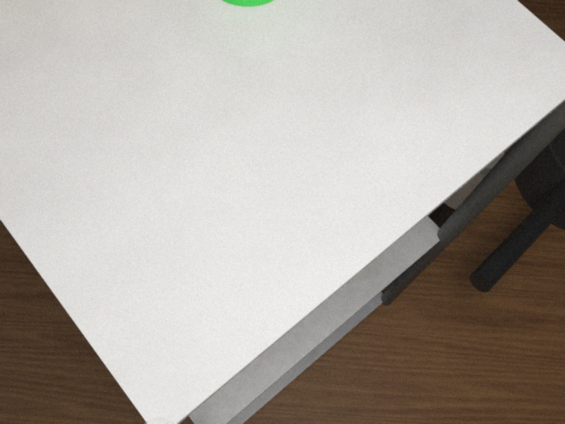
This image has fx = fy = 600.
At what distance from the camera does point (170,316) appear? Reply in plain English. The camera's distance to point (170,316) comes out to 0.212 m.
At what distance from the camera does point (527,201) appear? Reply in plain English. The camera's distance to point (527,201) comes out to 0.716 m.
At what distance from the camera does point (16,50) appear? Reply in plain English. The camera's distance to point (16,50) comes out to 0.248 m.
At what distance from the camera does point (344,75) appear? Reply in plain English. The camera's distance to point (344,75) comes out to 0.250 m.
At what distance from the camera does point (292,333) appear? Reply in plain English. The camera's distance to point (292,333) comes out to 0.428 m.
At what distance from the camera does point (438,111) appear? Reply in plain English. The camera's distance to point (438,111) comes out to 0.246 m.
What's the depth of point (406,223) in this frame? Reply in plain English. The range from the camera to point (406,223) is 0.228 m.
Taking depth into account, what's the distance between point (344,75) and point (527,201)? Reply in plain English. Point (344,75) and point (527,201) sit about 0.537 m from each other.
